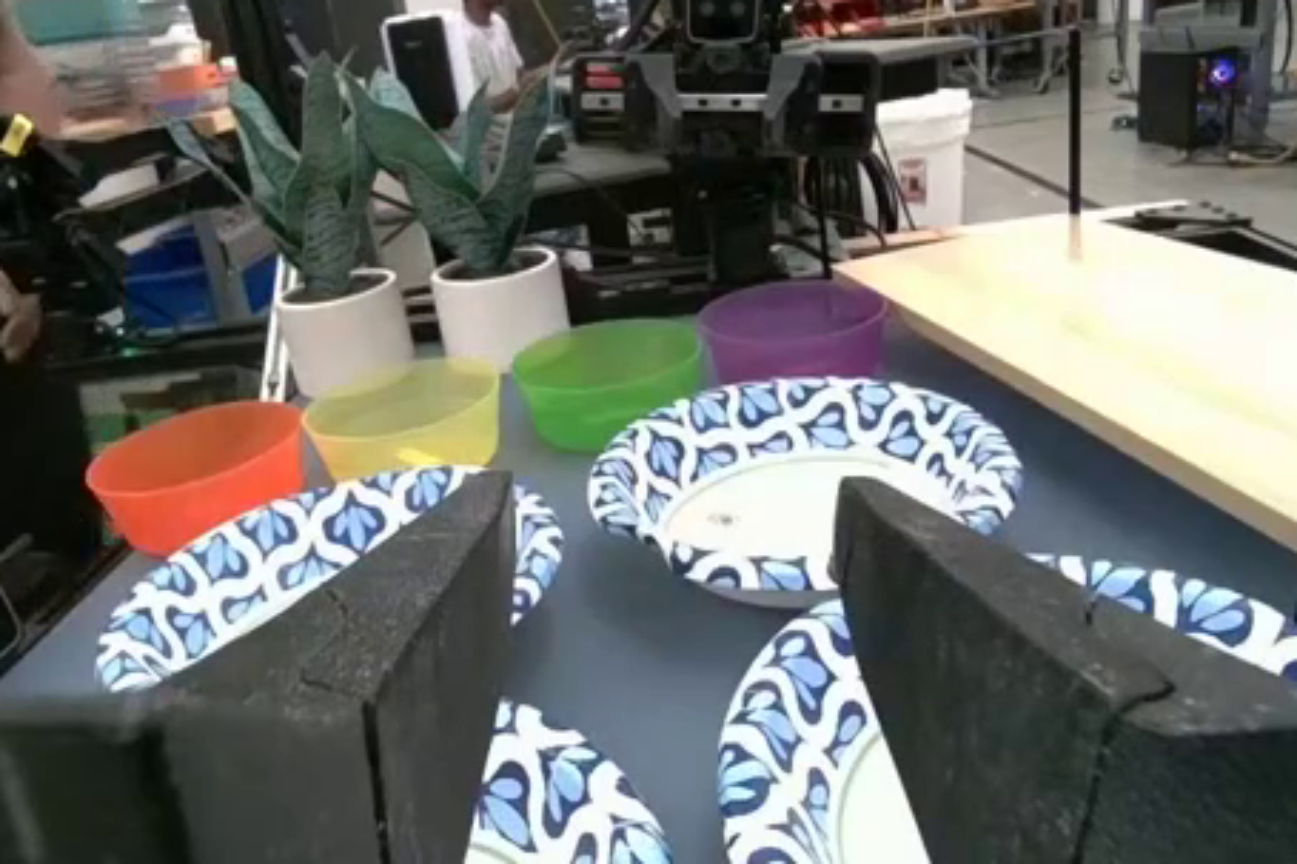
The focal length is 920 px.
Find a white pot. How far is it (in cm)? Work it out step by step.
Pixel: (503, 312)
Edges: (441, 322), (561, 300)
Span in pixels = sqrt((561 - 441)^2 + (322 - 300)^2) = 122 px
Actual span ≈ 8.9 cm
Depth = focal length * actual span / span in pixels = 920 * 8.9 / 122 = 67.1 cm
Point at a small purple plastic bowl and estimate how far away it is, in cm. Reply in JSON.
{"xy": [819, 346], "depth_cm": 54.6}
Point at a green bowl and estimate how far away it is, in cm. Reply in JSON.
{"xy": [577, 363], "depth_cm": 61.3}
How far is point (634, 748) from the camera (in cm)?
31.8
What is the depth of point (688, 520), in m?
0.454
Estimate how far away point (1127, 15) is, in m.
4.156
